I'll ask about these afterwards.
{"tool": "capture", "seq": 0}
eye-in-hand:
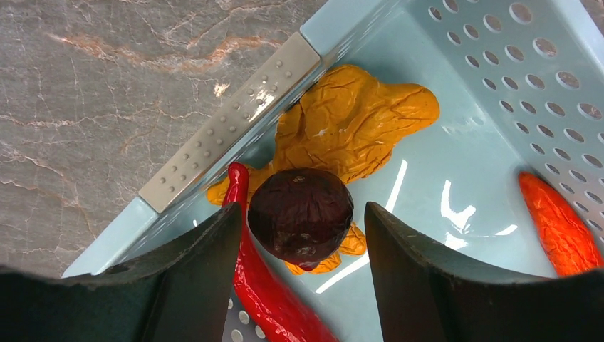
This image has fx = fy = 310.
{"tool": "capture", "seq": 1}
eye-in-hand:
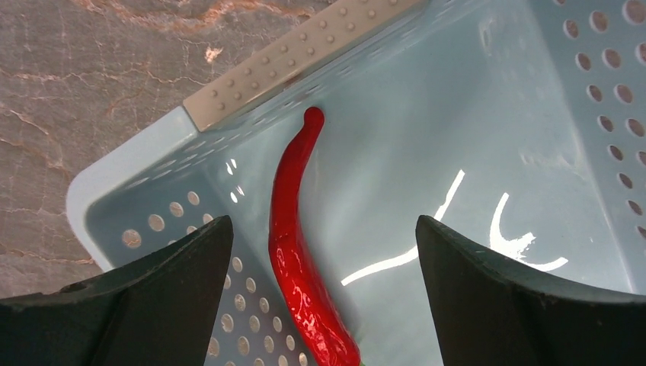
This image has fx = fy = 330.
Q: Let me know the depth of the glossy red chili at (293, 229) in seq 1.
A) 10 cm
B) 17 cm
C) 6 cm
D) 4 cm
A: B
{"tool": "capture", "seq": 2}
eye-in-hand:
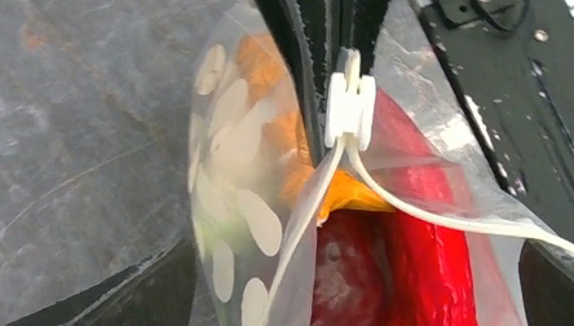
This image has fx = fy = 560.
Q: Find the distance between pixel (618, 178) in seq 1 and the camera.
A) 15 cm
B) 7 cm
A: A
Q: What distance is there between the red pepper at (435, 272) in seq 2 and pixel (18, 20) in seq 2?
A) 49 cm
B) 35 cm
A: B
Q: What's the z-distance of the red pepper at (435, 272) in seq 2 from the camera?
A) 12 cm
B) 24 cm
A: B
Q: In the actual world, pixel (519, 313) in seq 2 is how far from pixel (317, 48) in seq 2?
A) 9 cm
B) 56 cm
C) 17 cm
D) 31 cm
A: D
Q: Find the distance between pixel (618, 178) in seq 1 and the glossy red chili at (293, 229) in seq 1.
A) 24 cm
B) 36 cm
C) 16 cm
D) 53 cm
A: C
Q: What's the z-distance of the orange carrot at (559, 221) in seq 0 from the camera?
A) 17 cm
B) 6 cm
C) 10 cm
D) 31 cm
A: A
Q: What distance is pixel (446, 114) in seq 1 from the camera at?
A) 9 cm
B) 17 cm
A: B
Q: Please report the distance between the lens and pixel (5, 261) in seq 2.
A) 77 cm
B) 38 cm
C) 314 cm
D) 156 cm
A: B
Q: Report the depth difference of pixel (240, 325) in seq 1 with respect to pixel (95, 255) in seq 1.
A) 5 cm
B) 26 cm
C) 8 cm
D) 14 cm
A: A
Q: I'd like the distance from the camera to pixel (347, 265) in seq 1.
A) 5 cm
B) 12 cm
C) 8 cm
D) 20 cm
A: D
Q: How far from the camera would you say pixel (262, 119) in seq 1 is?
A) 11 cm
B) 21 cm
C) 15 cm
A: C
